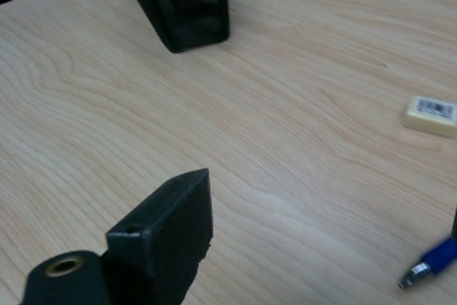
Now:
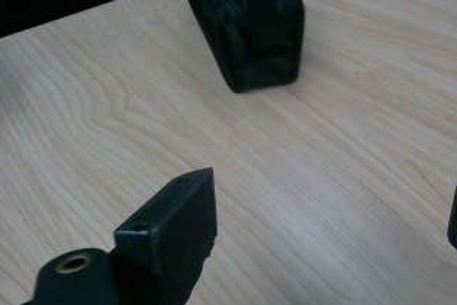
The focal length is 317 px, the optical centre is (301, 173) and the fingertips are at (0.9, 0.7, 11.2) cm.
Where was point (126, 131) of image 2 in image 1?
[74, 91]
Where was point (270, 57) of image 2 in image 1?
[200, 17]
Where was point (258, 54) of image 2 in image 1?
[187, 13]
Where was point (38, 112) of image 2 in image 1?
out of view
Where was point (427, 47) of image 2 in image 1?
[346, 3]
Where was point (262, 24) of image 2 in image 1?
out of view
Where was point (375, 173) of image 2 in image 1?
[292, 102]
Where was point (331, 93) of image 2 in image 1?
[258, 46]
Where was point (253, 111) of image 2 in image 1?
[188, 65]
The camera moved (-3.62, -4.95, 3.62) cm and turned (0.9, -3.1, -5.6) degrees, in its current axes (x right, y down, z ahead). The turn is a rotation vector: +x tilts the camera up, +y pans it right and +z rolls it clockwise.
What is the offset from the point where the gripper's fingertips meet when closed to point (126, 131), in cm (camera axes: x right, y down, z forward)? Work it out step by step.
In image 1: (74, 91)
Lens distortion: small
With the camera's turn undone = (74, 91) rotated by (-0.9, 3.1, 5.6) degrees = (108, 79)
Parallax in y = 79 - 131 = -52 px
Pixels from centre = 79 - 173 = -94 px
Depth = (focal length * move down - pixels from centre * move ahead) / parallax = (317 * (-4.95) - (-94) * 3.62) / (-52) = (-1569.15 - (-340.28)) / (-52) = -1228.87 / (-52) = 23.6 cm
Right of the camera = (x - centre x) * depth / focal length = (126 - 301) * 23.6 / 317 = -13.0 cm
Down from the camera = (y - centre y) * depth / focal length = (131 - 173) * 23.6 / 317 = -3.1 cm
Offset = (right, down, depth) - fingertips = (-13.0, -3.1, 23.6) - (0.9, 0.7, 11.2) = (-13.9, -3.8, 12.4) cm
If I closed now, would that point be between the fingertips? no
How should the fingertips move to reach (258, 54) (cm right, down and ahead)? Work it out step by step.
In image 1: (187, 13)
Lens distortion: small
With the camera's turn undone = (187, 13) rotated by (-0.9, 3.1, 5.6) degrees = (222, 12)
Parallax in y = 12 - 54 = -42 px
Pixels from centre = 12 - 173 = -161 px
Depth = (focal length * move down - pixels from centre * move ahead) / parallax = (317 * (-4.95) - (-161) * 3.62) / (-42) = (-1569.15 - (-582.82)) / (-42) = -986.33 / (-42) = 23.5 cm
Right of the camera = (x - centre x) * depth / focal length = (258 - 301) * 23.5 / 317 = -3.2 cm
Down from the camera = (y - centre y) * depth / focal length = (54 - 173) * 23.5 / 317 = -8.8 cm
Offset = (right, down, depth) - fingertips = (-3.2, -8.8, 23.5) - (0.9, 0.7, 11.2) = (-4.1, -9.5, 12.3) cm
If I closed now, would that point be between the fingertips? no
